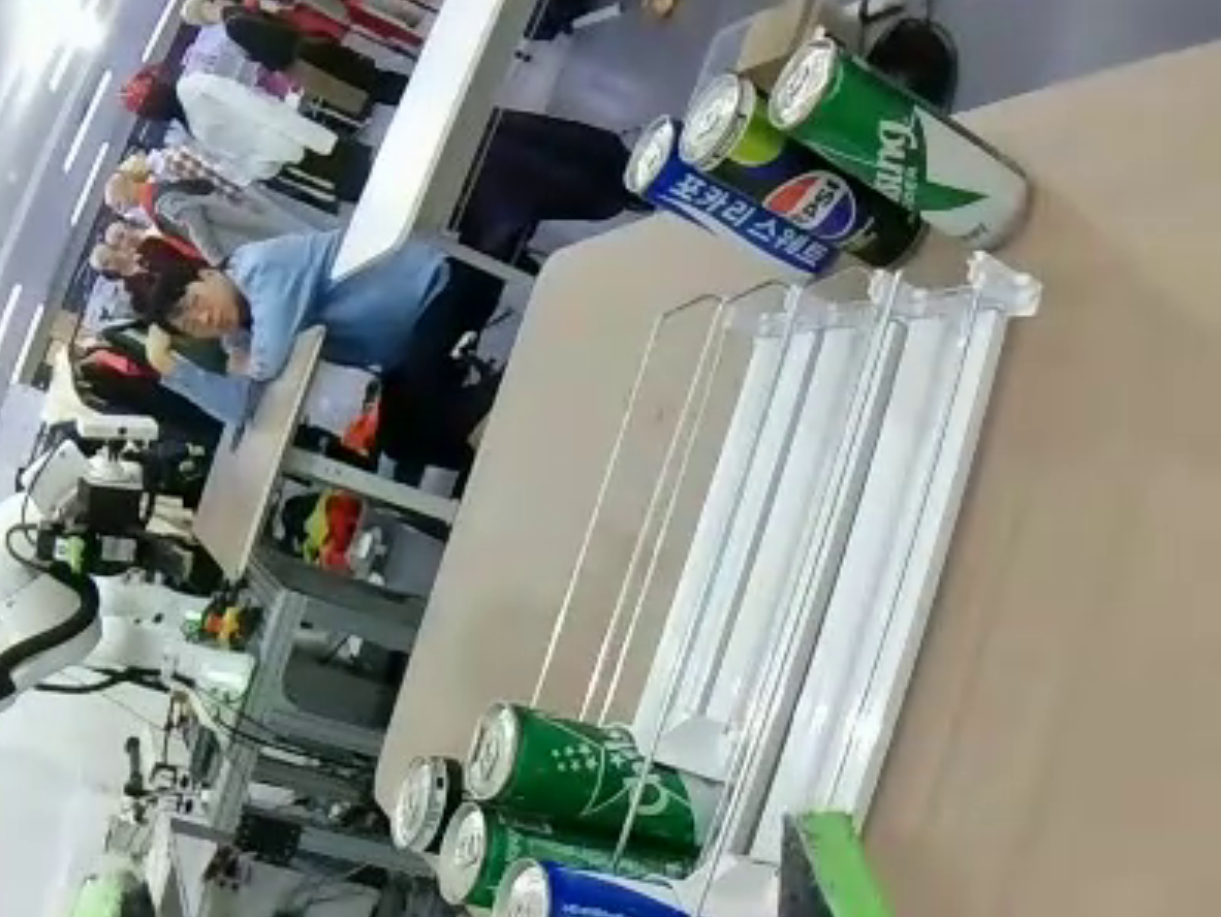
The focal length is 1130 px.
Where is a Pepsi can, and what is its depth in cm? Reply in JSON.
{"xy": [729, 144], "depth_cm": 55.0}
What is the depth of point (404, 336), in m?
2.613
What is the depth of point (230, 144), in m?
4.371
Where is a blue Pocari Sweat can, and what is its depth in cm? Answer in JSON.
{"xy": [661, 178], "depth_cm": 62.1}
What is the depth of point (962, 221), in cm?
51.6
